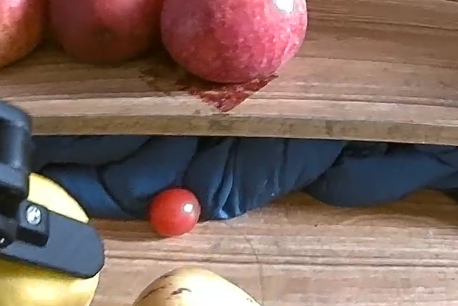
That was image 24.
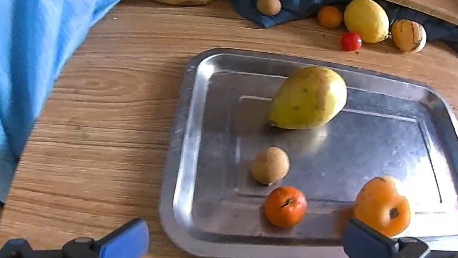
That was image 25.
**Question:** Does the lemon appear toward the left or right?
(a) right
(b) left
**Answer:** a

